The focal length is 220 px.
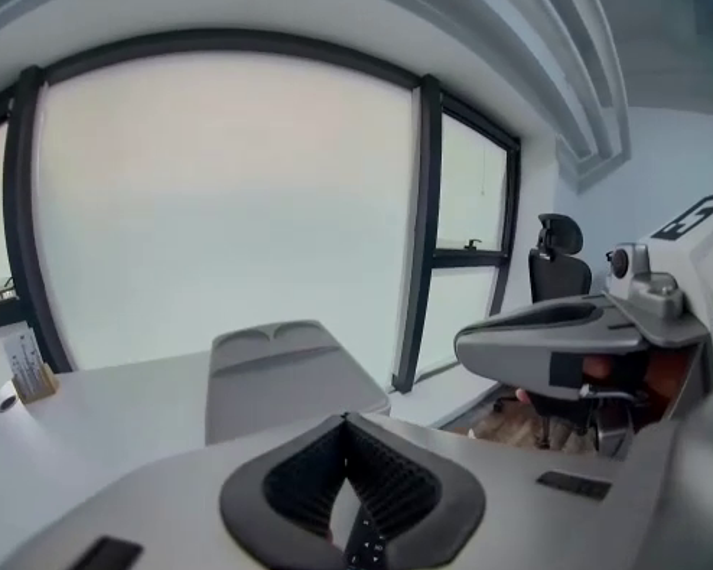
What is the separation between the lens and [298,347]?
1.023ft

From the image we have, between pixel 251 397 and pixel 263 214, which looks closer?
pixel 251 397

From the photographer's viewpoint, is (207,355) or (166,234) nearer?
(207,355)

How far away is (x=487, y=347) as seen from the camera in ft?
0.36

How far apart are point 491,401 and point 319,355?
151.5 centimetres

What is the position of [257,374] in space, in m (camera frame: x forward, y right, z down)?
(0.249, -0.127, 0.114)

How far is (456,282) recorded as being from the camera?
1341 mm

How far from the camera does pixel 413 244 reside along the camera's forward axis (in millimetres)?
1075

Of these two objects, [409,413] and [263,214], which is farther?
[409,413]

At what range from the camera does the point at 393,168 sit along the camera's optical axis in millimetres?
948

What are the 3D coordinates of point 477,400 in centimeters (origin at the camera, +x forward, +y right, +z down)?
(125.2, 82.5, 75.6)

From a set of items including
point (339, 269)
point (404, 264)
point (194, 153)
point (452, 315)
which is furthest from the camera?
point (452, 315)

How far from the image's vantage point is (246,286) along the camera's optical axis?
774 mm

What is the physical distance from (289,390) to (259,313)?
26.32 inches

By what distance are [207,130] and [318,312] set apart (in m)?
0.83

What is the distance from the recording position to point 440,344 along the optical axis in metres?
1.44

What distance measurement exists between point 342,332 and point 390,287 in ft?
1.08

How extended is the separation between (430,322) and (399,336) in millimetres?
254

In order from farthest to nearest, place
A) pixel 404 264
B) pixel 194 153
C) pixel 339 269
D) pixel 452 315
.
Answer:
pixel 452 315, pixel 404 264, pixel 339 269, pixel 194 153

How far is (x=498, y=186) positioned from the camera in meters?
1.32

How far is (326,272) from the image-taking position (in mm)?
923

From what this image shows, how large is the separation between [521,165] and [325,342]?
5.982ft

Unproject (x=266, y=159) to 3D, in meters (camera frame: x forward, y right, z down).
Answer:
(0.704, -0.316, -0.460)
